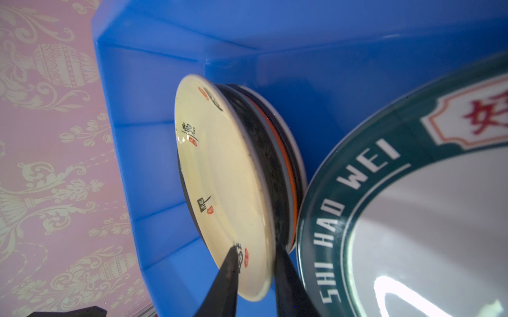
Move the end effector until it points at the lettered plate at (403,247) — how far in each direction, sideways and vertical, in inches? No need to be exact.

It needs 3 in right and 0 in up.

